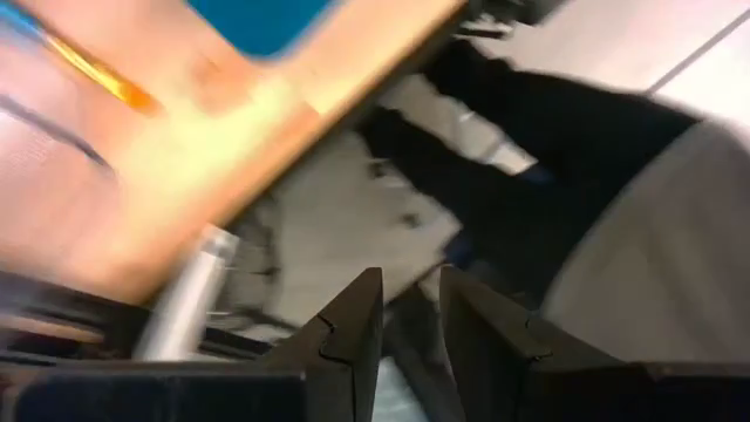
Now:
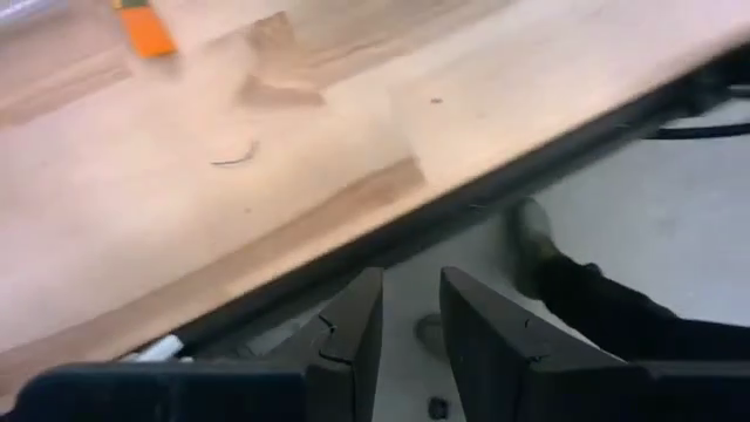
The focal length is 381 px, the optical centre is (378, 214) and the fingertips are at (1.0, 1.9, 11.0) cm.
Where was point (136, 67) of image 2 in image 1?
[145, 122]
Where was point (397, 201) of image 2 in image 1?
[302, 129]
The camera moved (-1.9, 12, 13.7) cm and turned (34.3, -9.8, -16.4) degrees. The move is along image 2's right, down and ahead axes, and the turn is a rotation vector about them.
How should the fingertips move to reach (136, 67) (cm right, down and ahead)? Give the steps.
In image 1: (145, 122)
Lens distortion: small
Corrected for the turn = (145, 122) rotated by (-34.3, 9.8, 16.4) degrees = (228, 303)
Disparity in y = 303 - 67 = 236 px
Pixels from centre = 303 - 214 = 89 px
Depth = (focal length × move down - pixels from centre × move ahead) / disparity = (381 × 12 - 89 × 13.7) / 236 = (4572 - 1219.3) / 236 = 3352.7 / 236 = 14.2 cm
Right of the camera = (x - centre x) × depth / focal length = (136 - 378) × 14.2 / 381 = -9.0 cm
Down from the camera = (y - centre y) × depth / focal length = (67 - 214) × 14.2 / 381 = -5.5 cm
From the fingertips = (right, down, depth) - fingertips = (-9.0, -5.5, 14.2) - (1.0, 1.9, 11.0) = (-10.0, -7.4, 3.2) cm
Between the fingers? no
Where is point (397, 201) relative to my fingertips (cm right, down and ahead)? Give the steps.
In image 1: (302, 129)
Lens distortion: small
Corrected for the turn = (302, 129) rotated by (-34.3, 9.8, 16.4) degrees = (361, 353)
Disparity in y = 353 - 201 = 152 px
Pixels from centre = 353 - 214 = 139 px
Depth = (focal length × move down - pixels from centre × move ahead) / disparity = (381 × 12 - 139 × 13.7) / 152 = (4572 - 1904.3) / 152 = 2667.7 / 152 = 17.6 cm
Right of the camera = (x - centre x) × depth / focal length = (397 - 378) × 17.6 / 381 = 0.9 cm
Down from the camera = (y - centre y) × depth / focal length = (201 - 214) × 17.6 / 381 = -0.6 cm
From the fingertips = (right, down, depth) - fingertips = (0.9, -0.6, 17.6) - (1.0, 1.9, 11.0) = (-0.1, -2.5, 6.6) cm
Between the fingers? no
